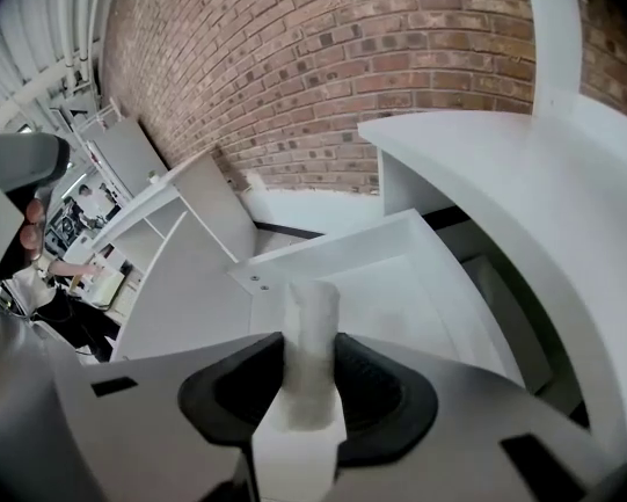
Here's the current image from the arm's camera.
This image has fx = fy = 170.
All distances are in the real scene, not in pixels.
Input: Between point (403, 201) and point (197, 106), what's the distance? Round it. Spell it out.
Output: One hundred twenty-seven centimetres.
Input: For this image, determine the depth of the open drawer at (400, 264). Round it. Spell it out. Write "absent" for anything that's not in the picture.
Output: Twenty-six centimetres.
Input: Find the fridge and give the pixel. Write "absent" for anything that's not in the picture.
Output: absent
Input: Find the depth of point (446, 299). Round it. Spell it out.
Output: Seventeen centimetres.
